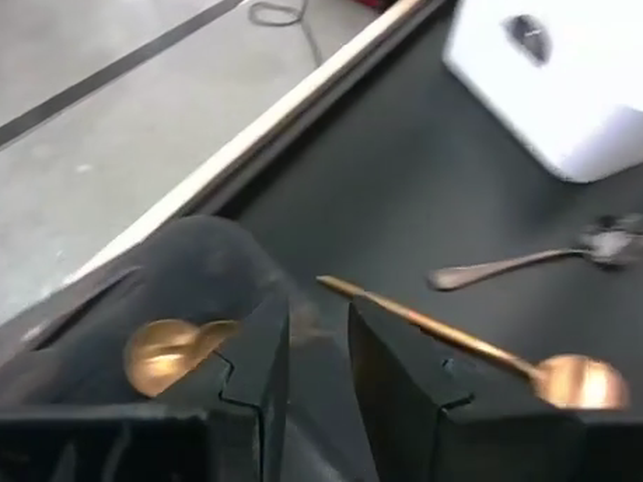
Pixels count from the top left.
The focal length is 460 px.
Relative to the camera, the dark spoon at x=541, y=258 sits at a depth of 30.8 cm.
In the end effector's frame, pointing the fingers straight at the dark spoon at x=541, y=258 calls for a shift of 16.9 cm to the right and 6.6 cm down.
